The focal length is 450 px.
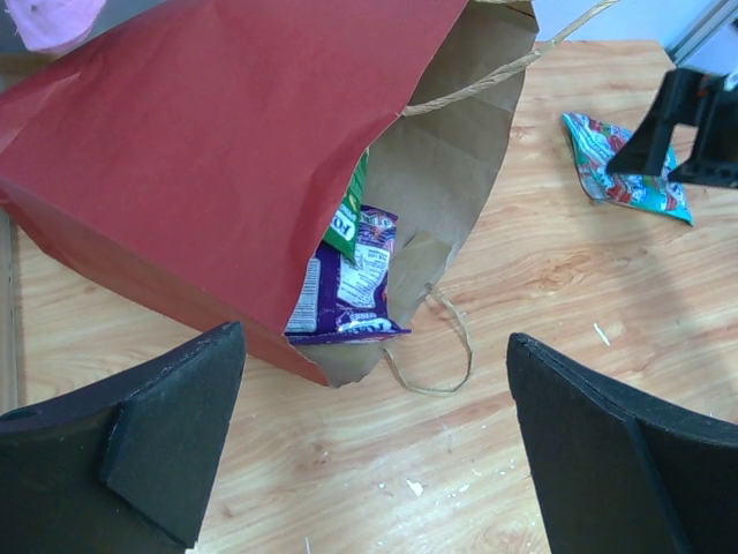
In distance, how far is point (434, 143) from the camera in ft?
1.374

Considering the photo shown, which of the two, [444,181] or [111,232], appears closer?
[111,232]

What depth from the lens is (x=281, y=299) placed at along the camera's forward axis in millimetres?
196

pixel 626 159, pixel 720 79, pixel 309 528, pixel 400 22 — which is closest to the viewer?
pixel 400 22

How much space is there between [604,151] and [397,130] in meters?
0.277

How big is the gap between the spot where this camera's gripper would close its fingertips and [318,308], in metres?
0.205

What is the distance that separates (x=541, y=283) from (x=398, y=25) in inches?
12.94

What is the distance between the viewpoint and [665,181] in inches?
21.32

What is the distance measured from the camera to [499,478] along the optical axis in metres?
0.381

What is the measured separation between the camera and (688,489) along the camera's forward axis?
62mm

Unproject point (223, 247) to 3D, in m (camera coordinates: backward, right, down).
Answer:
(-0.214, -0.073, -0.016)

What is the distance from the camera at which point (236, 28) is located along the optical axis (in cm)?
24.9

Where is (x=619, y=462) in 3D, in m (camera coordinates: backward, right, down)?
(-0.079, 0.043, 0.032)

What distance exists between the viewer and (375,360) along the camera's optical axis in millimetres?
385

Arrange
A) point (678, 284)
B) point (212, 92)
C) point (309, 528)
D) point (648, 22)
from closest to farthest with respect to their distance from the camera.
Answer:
point (212, 92) < point (309, 528) < point (678, 284) < point (648, 22)

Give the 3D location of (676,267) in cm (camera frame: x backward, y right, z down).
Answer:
(-53.1, 35.8, -1.7)

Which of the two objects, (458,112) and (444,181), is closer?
(458,112)

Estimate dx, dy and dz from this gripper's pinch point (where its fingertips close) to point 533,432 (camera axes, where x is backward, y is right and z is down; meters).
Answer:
(0.027, 0.044, 0.023)

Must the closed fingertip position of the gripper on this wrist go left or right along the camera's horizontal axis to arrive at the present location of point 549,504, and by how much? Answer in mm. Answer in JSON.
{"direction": "right", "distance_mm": 44}

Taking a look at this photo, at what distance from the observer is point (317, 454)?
0.352 meters

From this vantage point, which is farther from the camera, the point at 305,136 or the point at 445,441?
the point at 445,441

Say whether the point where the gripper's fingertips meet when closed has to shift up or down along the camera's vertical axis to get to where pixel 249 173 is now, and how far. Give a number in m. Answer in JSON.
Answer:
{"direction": "up", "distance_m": 0.071}

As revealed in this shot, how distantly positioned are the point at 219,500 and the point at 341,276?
18.9cm

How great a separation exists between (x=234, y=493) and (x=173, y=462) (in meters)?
0.262

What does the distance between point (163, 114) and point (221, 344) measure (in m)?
0.171

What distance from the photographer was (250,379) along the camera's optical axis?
1.184 ft

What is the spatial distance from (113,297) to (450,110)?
1.040 feet
